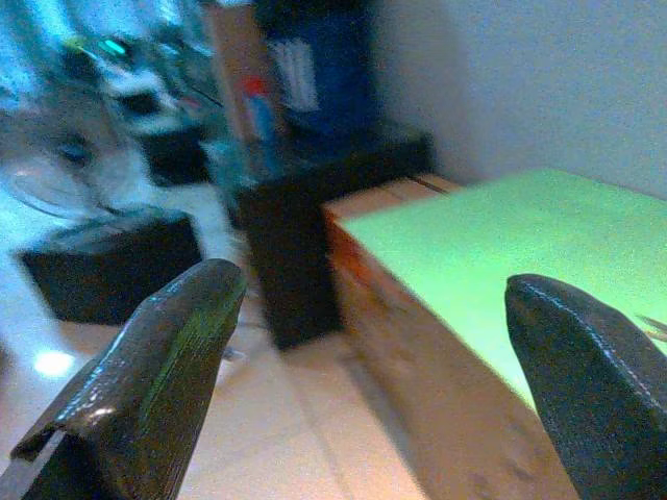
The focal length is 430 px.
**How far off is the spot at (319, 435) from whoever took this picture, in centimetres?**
The camera is 90.8 cm from the spot at (319, 435).

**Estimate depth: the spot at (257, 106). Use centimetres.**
It's 111.6 cm away.

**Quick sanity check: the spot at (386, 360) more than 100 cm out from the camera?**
no

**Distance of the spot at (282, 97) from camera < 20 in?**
no

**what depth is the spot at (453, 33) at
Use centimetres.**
It's about 84.2 cm away.

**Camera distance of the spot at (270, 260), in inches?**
I'd say 37.9 in.

